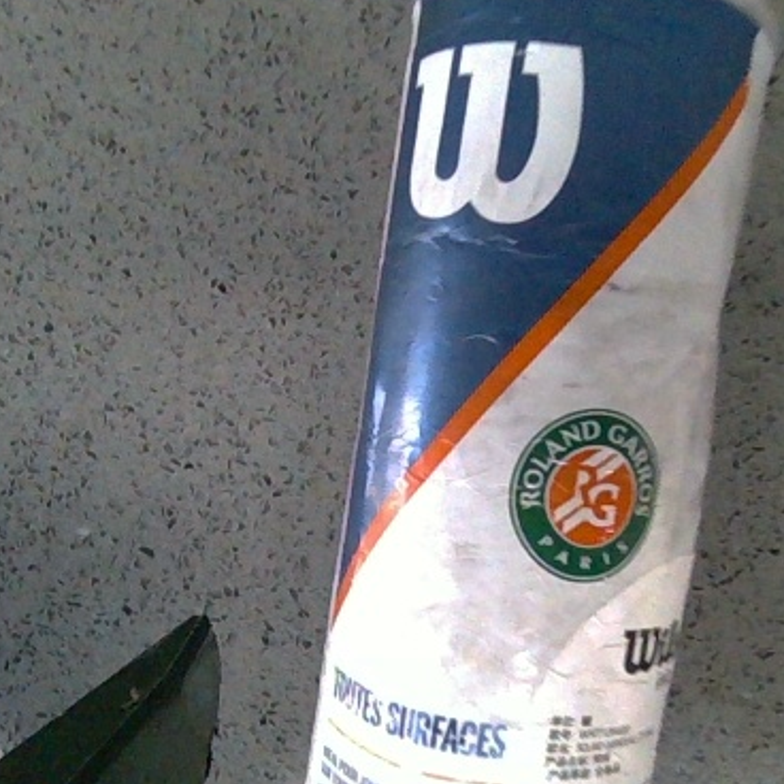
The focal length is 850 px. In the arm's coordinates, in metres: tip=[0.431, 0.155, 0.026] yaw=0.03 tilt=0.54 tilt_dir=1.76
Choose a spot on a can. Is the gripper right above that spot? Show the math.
Can: pixel (586, 77)
Going straight down, the gripper lands at: (555, 589)
Offset right in the image ~ 0.003 m
Offset up in the image ~ 0.083 m
Image right, in the arm's axes = (cos(yaw), sin(yaw)) = (cos(0.03), sin(0.03)) = (1.000, 0.030)
Image up, in the arm's axes = (-sin(yaw), cos(yaw)) = (-0.030, 1.000)
Move = offset right * image right + offset up * image up = 0.003 * (1.000, 0.030) + 0.083 * (-0.030, 1.000) = (0.001, 0.083) m
New position = tip + move = (0.431, 0.155) + (0.001, 0.083) = (0.432, 0.238) m
Distance to move = sqrt(0.001**2 + 0.083**2) = 0.083 m
Lined up (within 0.02 m)? 0.083 >= 0.02, so no
